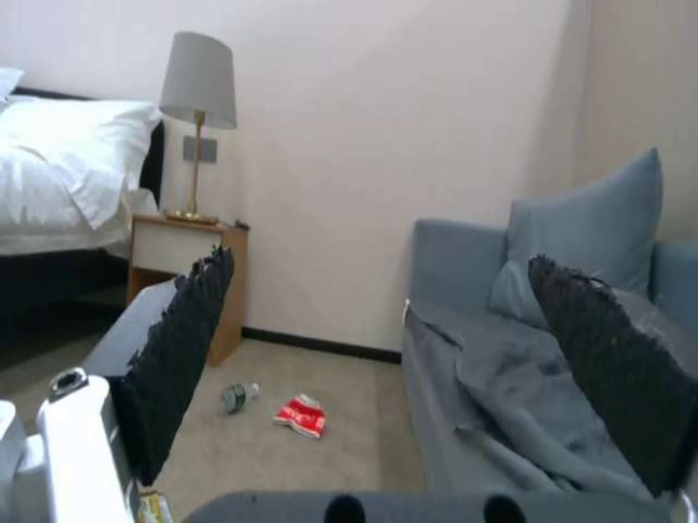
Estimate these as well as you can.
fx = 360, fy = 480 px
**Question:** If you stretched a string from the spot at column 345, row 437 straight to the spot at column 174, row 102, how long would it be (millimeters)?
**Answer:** I'd say 1195 millimeters.

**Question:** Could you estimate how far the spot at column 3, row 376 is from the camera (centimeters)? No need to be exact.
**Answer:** That's 117 centimeters.

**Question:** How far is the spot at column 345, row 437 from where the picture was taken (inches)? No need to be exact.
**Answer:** Around 45 inches.

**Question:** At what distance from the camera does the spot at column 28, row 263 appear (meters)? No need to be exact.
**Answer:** I'd estimate 1.13 meters.

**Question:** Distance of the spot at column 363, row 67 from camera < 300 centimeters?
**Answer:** yes

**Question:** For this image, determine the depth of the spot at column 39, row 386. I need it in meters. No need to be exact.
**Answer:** I'd say 1.15 meters.

